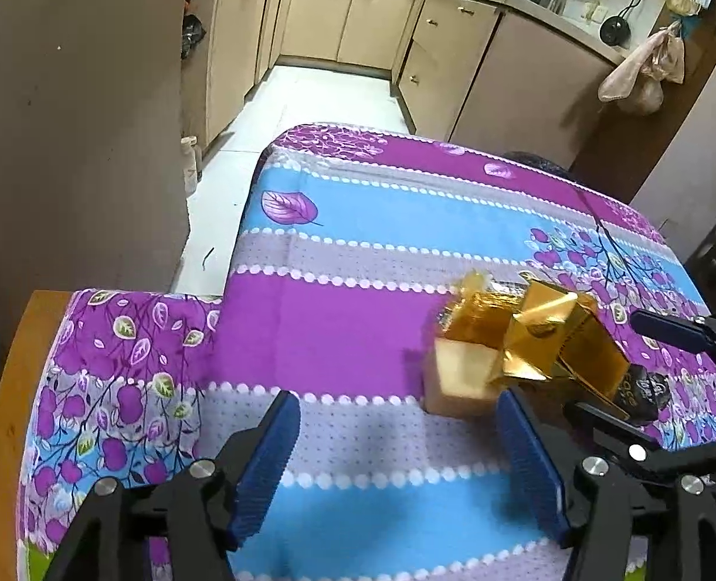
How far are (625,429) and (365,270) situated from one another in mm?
179

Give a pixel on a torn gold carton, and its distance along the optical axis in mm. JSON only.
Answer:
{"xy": [514, 349], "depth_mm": 150}

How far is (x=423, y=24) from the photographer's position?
1470 mm

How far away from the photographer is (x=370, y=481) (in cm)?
15.1

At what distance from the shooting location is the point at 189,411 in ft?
0.684

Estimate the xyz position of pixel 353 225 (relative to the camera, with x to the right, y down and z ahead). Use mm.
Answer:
(-3, -48, 264)

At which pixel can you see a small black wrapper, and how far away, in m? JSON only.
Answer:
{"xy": [646, 390], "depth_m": 0.189}

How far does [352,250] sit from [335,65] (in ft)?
8.027

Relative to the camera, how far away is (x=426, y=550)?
0.432ft

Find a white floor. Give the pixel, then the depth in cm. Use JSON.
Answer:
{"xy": [303, 98], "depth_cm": 173.0}

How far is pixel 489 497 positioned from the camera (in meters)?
0.152

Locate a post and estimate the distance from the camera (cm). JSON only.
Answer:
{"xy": [672, 129], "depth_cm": 69.1}

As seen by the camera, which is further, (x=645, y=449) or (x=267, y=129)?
(x=267, y=129)

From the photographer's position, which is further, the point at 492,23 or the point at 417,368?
the point at 492,23

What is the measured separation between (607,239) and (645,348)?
15.9 cm

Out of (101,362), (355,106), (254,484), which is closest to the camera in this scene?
(254,484)

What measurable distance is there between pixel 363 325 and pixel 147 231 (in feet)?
1.969

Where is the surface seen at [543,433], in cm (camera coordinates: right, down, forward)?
(4.8, 3.7, 7.9)

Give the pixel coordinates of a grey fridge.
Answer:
[45,127]

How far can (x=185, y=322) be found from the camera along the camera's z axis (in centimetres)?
24.7

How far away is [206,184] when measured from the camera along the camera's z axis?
1.094 metres

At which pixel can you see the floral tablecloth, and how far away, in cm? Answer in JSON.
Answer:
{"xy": [338, 320], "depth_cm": 20.7}

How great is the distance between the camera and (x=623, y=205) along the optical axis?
0.449 metres
